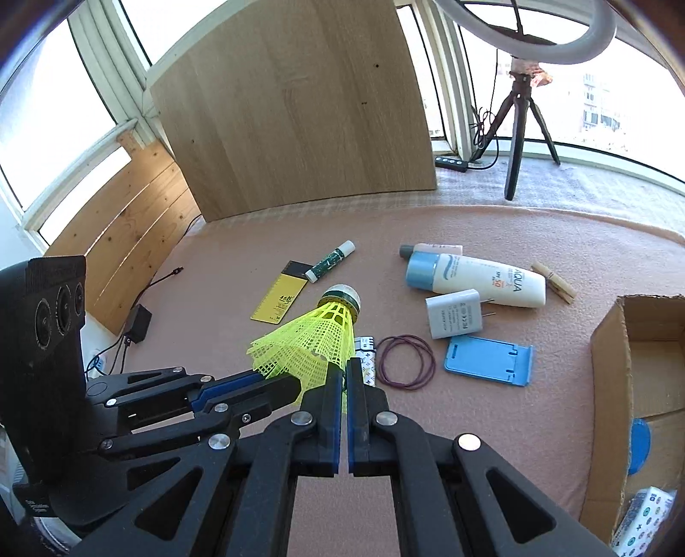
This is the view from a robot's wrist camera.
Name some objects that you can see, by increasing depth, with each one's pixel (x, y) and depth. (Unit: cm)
wooden clothespin: [560, 286]; 19.9 cm
white power adapter: [458, 313]; 21.0 cm
white sunscreen tube: [501, 283]; 21.4 cm
blue plastic lid: [420, 271]; 25.2 cm
green glue stick: [319, 270]; 32.2 cm
yellow black card: [288, 284]; 34.2 cm

